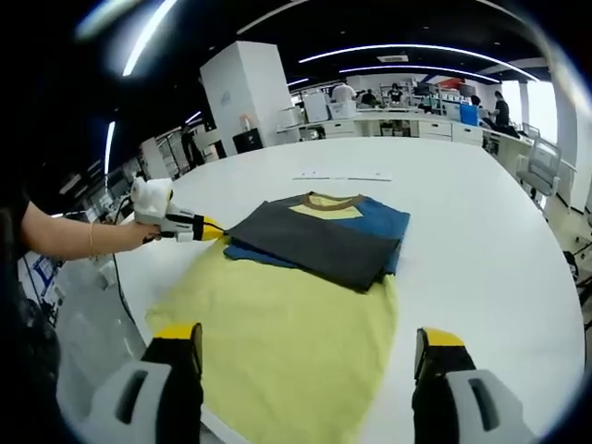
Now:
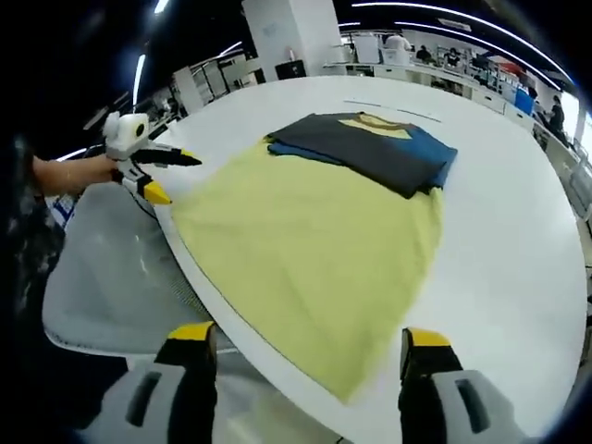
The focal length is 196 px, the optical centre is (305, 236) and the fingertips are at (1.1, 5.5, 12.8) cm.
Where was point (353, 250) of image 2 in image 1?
[312, 360]
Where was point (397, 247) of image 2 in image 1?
[353, 350]
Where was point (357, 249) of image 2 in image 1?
[316, 359]
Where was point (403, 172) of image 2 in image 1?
[356, 263]
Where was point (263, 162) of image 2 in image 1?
[221, 269]
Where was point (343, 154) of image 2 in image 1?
[295, 255]
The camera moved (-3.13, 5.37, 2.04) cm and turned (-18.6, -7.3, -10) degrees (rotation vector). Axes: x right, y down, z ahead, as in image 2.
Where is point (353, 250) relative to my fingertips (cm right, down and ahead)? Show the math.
Match in image 1: (312, 360)
Lens distortion: too large to triangulate
Depth by eye: about 17.8 cm
Right of the camera: about 4.5 cm
Down from the camera: about 1.2 cm
From the fingertips = (right, down, depth) - fingertips = (4.5, 1.2, 17.8) - (1.1, 5.5, 12.8) = (3.4, -4.3, 5.0) cm
Between the fingers? no
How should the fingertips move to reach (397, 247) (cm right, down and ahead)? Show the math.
Match in image 1: (353, 350)
Lens distortion: too large to triangulate
Depth by eye: about 17.0 cm
Right of the camera: about 8.6 cm
Down from the camera: about 1.0 cm
From the fingertips = (right, down, depth) - fingertips = (8.6, 1.0, 17.0) - (1.1, 5.5, 12.8) = (7.5, -4.5, 4.2) cm
Between the fingers? no
